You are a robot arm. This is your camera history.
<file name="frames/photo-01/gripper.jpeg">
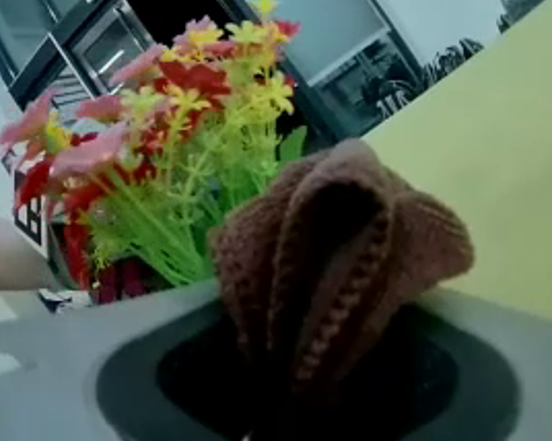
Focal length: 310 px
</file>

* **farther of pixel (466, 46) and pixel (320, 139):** Pixel (320, 139)
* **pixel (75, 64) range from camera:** 2.71 m
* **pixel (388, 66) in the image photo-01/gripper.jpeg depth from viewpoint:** 2.40 m
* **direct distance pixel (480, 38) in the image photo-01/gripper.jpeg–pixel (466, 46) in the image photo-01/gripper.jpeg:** 0.48 m
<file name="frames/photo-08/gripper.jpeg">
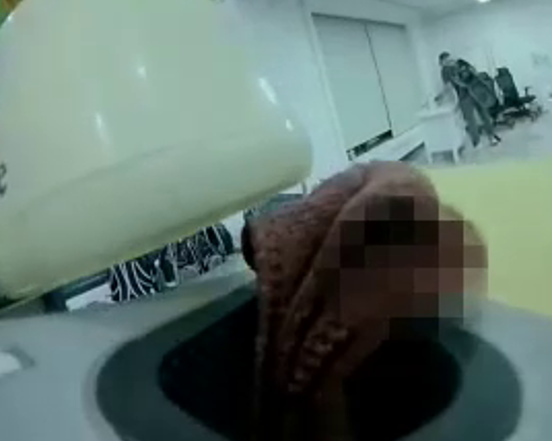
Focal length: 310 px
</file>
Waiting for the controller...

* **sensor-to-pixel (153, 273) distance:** 2.32 m
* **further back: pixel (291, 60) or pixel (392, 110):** Pixel (392, 110)
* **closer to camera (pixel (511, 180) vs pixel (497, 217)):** Pixel (497, 217)
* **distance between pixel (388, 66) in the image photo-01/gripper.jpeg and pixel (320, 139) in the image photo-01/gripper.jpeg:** 0.91 m
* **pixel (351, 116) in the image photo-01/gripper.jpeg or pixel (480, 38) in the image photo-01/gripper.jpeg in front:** Pixel (480, 38) in the image photo-01/gripper.jpeg
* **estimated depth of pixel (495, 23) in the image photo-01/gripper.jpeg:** 1.78 m
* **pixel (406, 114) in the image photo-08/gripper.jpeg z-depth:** 5.36 m
